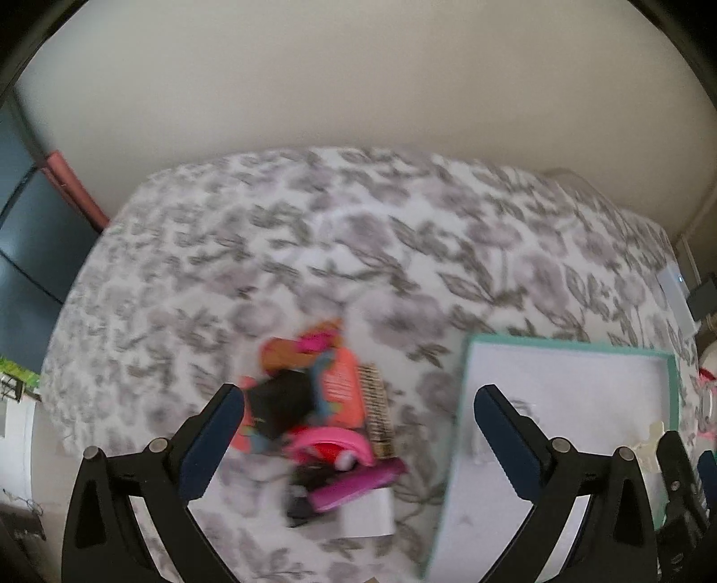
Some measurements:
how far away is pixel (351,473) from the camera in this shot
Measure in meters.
About 0.186 meters.
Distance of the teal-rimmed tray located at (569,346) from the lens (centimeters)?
About 20.0 centimeters.
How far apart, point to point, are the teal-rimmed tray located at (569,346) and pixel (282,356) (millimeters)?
Somewhere around 264 millimeters.
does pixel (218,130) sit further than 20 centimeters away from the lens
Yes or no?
Yes
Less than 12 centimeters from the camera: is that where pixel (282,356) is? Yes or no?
No
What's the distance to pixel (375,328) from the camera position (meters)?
Pixel (375,328) sits about 0.265 meters away.
